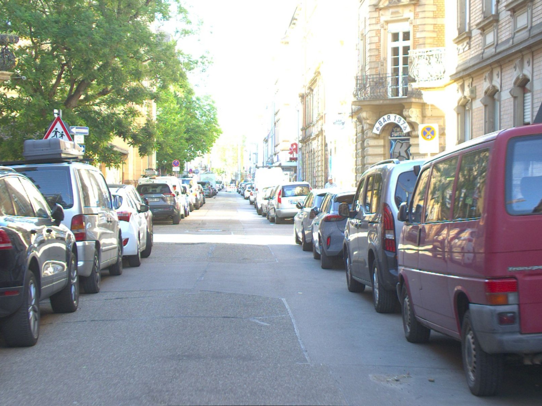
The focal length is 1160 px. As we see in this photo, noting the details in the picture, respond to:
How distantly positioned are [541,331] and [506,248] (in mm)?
598

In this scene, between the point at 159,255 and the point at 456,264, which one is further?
the point at 159,255

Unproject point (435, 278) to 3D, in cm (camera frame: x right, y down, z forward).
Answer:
(140, 64, 986)

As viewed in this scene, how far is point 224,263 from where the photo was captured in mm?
21417

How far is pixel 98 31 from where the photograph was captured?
39.0m

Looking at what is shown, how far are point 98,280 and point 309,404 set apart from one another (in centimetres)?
833

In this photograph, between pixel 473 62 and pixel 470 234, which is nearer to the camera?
pixel 470 234

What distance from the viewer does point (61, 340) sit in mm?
11337

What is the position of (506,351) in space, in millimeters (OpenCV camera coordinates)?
(1580, 993, 7830)

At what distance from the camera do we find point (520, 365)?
28.4ft

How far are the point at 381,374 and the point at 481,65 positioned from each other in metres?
18.3

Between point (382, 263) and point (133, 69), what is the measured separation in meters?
32.0

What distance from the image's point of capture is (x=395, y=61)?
45.0 m

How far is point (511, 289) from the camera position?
308 inches

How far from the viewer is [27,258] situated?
1037 cm

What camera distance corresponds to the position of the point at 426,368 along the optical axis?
9915 millimetres

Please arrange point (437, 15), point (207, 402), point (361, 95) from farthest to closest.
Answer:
point (361, 95)
point (437, 15)
point (207, 402)

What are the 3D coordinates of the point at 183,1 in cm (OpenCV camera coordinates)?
(-362, -828, 4800)

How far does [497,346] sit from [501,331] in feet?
0.42

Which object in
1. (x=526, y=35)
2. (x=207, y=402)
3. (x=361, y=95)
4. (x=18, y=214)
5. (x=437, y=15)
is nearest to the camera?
(x=207, y=402)

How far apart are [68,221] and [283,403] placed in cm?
564

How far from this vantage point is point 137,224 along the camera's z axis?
67.9 feet
